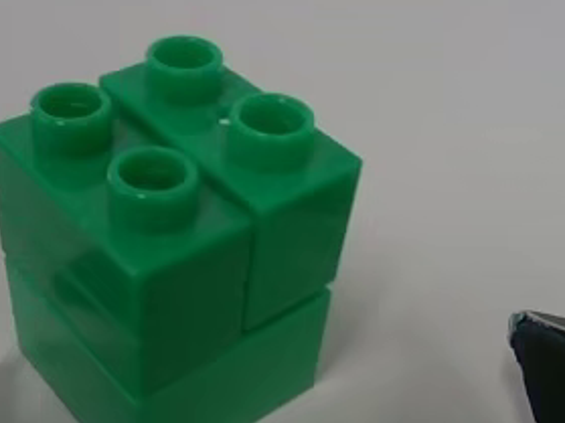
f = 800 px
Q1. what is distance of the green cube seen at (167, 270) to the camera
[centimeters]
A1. About 8.0cm

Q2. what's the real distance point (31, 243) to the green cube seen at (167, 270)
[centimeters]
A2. About 2.5cm

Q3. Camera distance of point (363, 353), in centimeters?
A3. About 12.2cm

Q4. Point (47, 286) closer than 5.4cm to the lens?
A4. No

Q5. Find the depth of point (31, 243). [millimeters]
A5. About 96mm

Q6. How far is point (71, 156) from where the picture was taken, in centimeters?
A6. About 9.0cm

